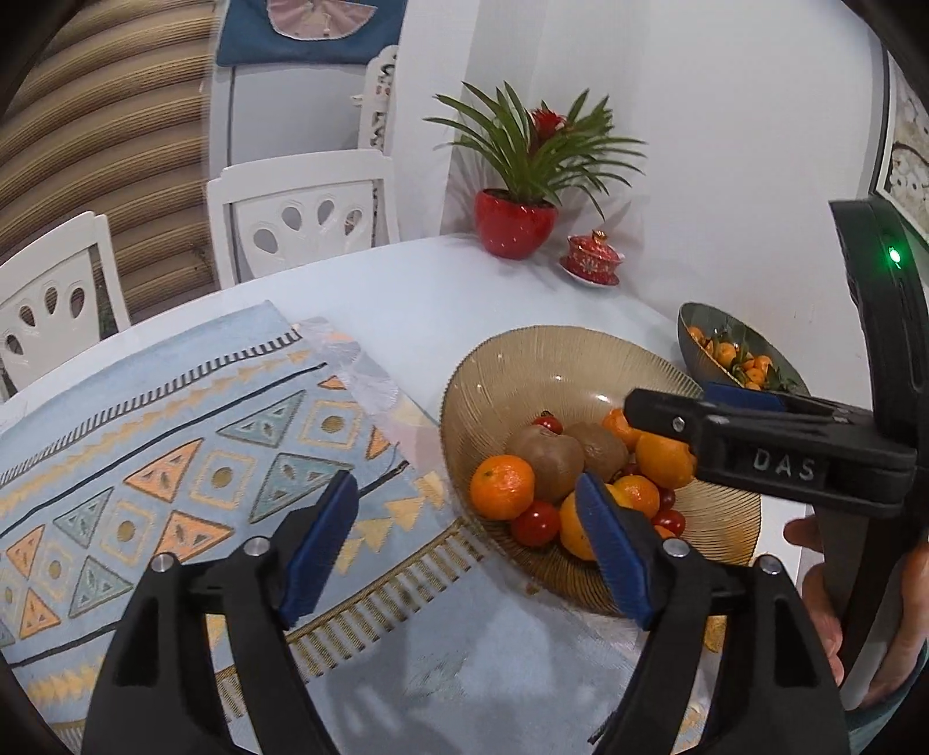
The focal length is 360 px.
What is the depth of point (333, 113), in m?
0.784
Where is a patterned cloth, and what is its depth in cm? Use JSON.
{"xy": [430, 646], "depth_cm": 16.8}
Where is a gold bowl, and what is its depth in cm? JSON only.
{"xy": [572, 373], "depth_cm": 34.1}
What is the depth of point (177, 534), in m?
0.175
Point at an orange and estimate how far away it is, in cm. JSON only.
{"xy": [504, 481], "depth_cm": 21.0}
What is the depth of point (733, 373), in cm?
39.6
